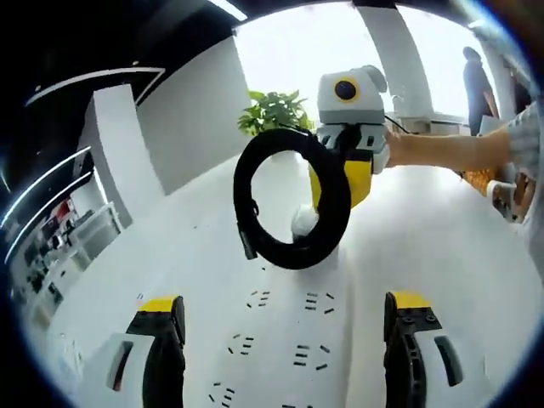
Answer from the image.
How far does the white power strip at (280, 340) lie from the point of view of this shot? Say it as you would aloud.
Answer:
one hundred twenty-three millimetres
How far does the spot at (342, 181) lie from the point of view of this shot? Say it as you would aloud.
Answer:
ninety-three millimetres
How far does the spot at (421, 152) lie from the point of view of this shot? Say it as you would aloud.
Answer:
one hundred ninety-two millimetres
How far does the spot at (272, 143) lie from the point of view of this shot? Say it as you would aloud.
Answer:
one hundred three millimetres
